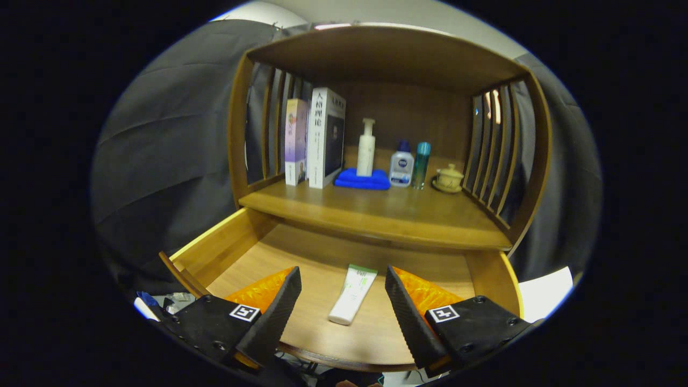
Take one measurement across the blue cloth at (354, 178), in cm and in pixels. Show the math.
Physical span ≈ 11.9 cm
Opposite edges: (337, 177), (388, 180)
Apparent span = √((388 − 337)² + (180 − 177)²) = 51 px
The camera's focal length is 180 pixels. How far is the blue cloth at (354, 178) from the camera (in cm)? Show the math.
Distance = focal length × physical span ÷ apparent span = 180 × 11.9 ÷ 51 = 42.0 cm
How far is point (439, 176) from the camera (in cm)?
42.5
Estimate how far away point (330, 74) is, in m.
0.378
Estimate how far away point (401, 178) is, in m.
0.425
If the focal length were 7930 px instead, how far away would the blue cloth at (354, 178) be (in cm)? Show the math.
Distance = focal length × physical span ÷ apparent span = 7930 × 11.9 ÷ 51 = 1850.3 cm
